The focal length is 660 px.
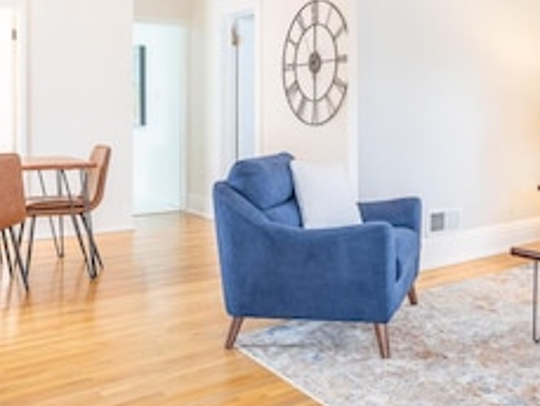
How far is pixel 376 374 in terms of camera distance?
2.79 metres

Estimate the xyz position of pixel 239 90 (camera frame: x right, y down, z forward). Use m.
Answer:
(-0.24, -1.10, 6.57)

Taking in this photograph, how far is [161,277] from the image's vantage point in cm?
473

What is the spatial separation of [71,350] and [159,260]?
1.79 m

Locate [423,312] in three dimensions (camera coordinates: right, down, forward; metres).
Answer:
(0.83, 0.58, 3.51)

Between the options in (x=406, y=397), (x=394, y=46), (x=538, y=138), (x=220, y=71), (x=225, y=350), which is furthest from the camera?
(x=220, y=71)

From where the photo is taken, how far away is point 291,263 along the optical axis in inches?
119

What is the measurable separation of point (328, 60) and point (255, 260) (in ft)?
6.62

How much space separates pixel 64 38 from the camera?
636cm

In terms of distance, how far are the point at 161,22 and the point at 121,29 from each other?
0.75 metres

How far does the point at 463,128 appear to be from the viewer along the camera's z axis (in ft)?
15.2

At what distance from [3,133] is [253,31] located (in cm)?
228

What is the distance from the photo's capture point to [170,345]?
3.39m

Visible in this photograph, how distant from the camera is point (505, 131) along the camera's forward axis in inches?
191

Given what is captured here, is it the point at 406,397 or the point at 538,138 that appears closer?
the point at 406,397

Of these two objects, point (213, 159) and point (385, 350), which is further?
point (213, 159)

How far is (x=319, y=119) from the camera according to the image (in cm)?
476

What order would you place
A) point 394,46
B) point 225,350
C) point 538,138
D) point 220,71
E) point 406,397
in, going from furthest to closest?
1. point 220,71
2. point 538,138
3. point 394,46
4. point 225,350
5. point 406,397

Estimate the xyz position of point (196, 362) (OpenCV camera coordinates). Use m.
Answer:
(-0.27, 0.67, 3.14)

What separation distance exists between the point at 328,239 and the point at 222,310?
1131mm

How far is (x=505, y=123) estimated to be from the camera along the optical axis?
4.84m

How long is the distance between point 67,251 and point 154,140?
87.7 inches

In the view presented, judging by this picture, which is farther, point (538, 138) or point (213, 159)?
point (213, 159)
